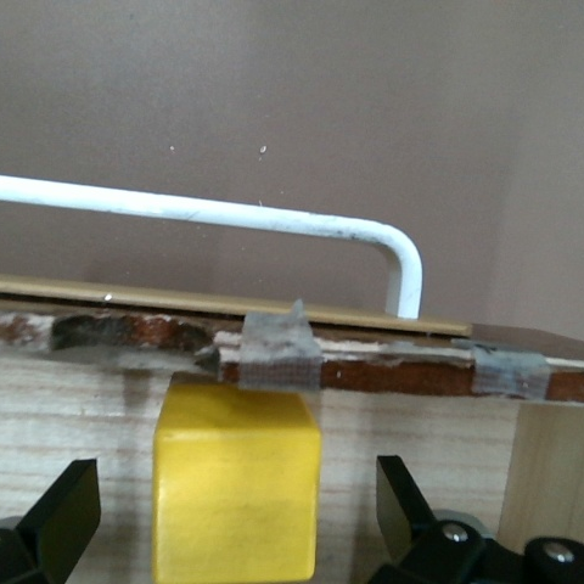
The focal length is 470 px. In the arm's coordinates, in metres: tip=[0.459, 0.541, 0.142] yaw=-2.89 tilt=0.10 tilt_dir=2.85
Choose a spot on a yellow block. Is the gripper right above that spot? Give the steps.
Yellow block: at (235, 453)
Going straight down, the gripper lands at: (238, 465)
Gap right in the picture ≈ 0.000 m
Gap up in the picture ≈ 0.019 m
Picture right, in the arm's axes = (cos(yaw), sin(yaw)) = (cos(-2.89), sin(-2.89)) = (-0.969, -0.249)
Picture up, in the arm's axes = (-sin(yaw), cos(yaw)) = (0.249, -0.969)
Move = gap right · picture right + gap up · picture up = 0.000 · (-0.969, -0.249) + 0.019 · (0.249, -0.969) = (0.005, -0.018) m
Target = tip + move = (0.459, 0.541) + (0.005, -0.018) = (0.464, 0.523) m
Distance to move = √(0.005² + (-0.018)²) = 0.019 m
Lined up (within 0.02 m)? 0.019 < 0.02, so yes
